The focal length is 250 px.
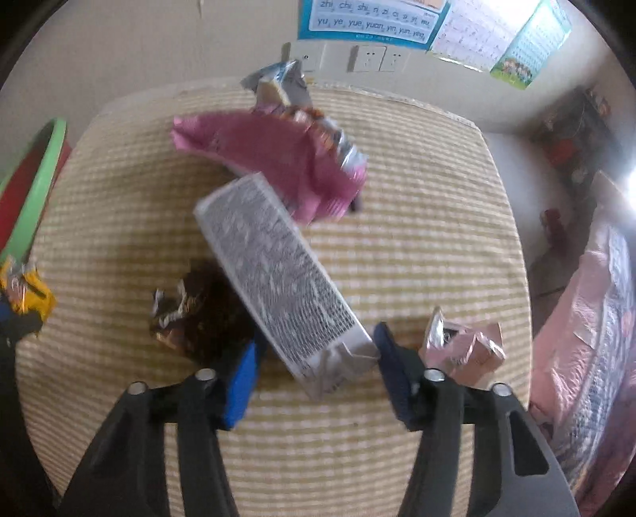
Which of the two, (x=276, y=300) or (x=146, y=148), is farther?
(x=146, y=148)

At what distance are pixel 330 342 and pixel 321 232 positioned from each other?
0.082 m

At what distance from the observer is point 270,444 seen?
0.389ft

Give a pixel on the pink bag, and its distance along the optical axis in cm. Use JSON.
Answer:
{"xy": [270, 155], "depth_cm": 13.1}

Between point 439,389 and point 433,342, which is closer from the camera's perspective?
point 439,389

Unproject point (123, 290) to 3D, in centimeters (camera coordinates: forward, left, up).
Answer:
(12.9, 13.6, -1.5)

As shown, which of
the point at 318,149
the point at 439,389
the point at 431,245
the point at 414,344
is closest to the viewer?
the point at 439,389

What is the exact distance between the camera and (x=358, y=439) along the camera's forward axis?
0.414ft

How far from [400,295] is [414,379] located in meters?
0.086

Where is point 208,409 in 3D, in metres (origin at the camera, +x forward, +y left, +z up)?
(0.063, 0.035, -0.044)

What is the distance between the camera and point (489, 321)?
0.529 feet

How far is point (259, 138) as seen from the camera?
12.8 cm

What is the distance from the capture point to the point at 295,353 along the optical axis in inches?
3.83

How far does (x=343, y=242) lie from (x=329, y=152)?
61 mm

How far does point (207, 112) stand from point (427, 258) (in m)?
0.233

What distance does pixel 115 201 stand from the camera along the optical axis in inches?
5.66

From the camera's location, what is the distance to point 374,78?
513mm

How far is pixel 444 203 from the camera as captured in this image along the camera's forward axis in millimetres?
185
